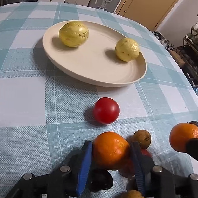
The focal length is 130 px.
### Depth comparison between the plate at (94, 73) and the checked tablecloth at (11, 110): which is farther?
(1) the plate
(2) the checked tablecloth
1

### Please check if the tomato at (106, 110)'s width goes beyond 0.05m.
(1) Yes
(2) No
2

### depth of the orange at (110, 153)
(1) 0.039m
(2) 0.069m
(3) 0.022m
(4) 0.121m
4

